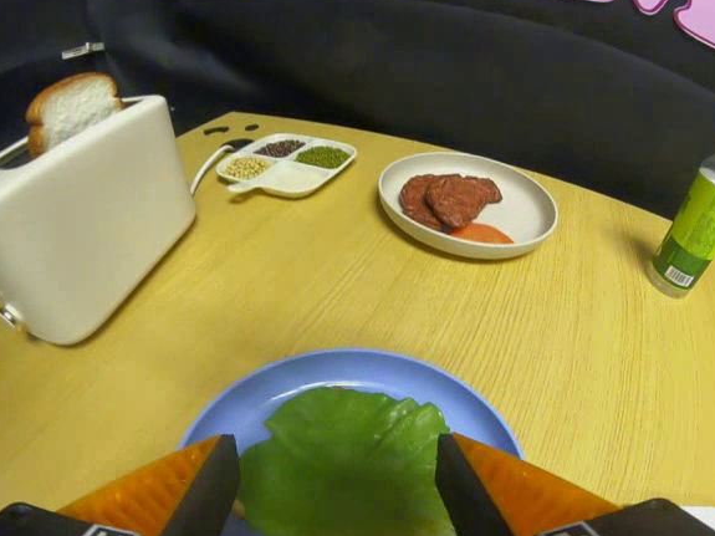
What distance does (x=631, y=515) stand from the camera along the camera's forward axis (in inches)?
2.56

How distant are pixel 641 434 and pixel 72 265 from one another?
45.2 centimetres

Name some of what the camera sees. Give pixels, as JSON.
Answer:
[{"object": "clear plastic bottle", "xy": [701, 219]}]

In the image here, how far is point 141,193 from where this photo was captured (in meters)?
0.307

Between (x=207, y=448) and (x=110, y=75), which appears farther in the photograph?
(x=110, y=75)

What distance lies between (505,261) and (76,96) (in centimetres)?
42.1

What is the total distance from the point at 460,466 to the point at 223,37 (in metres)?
0.838

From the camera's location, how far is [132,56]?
26.96 inches

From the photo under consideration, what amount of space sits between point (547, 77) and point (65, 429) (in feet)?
2.343

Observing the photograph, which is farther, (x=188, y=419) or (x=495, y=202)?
(x=495, y=202)

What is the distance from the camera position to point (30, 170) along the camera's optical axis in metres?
0.196

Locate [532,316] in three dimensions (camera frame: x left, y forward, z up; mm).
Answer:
(-151, 326, -46)

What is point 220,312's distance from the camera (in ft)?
1.044

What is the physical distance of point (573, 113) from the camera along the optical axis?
1.650 feet

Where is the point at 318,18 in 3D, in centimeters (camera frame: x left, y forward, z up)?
(6.0, 55.4, 47.7)

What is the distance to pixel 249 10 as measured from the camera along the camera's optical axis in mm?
580

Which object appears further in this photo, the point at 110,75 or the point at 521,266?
the point at 110,75

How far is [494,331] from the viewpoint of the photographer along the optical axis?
1.026ft
